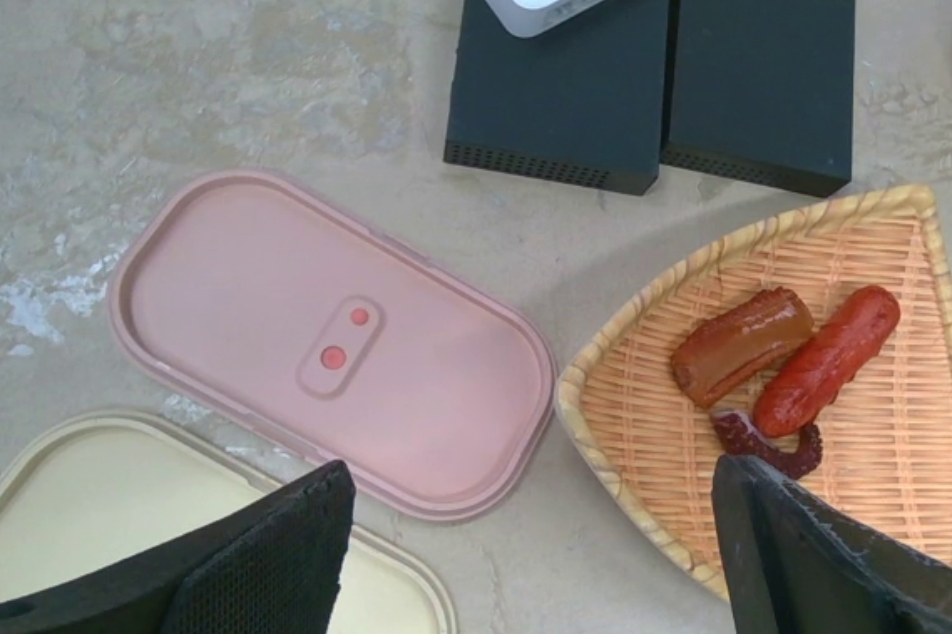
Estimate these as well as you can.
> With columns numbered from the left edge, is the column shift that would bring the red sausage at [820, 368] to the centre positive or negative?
Negative
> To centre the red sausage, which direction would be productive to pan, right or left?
Right
